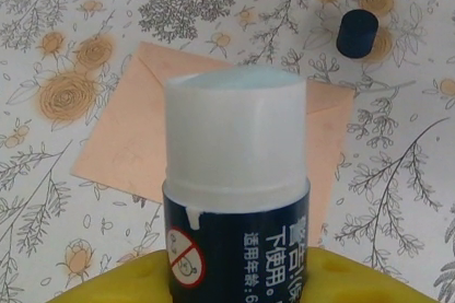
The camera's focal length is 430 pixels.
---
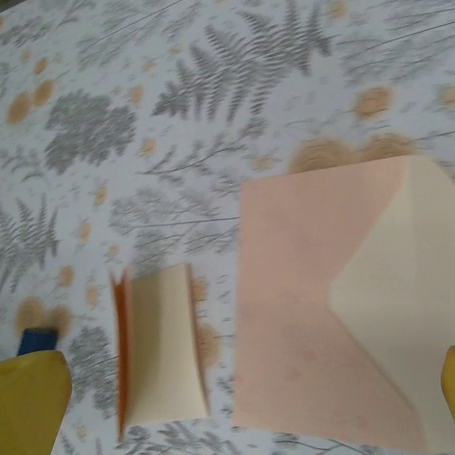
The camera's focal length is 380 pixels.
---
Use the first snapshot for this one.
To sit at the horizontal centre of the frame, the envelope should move right.
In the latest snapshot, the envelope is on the right.
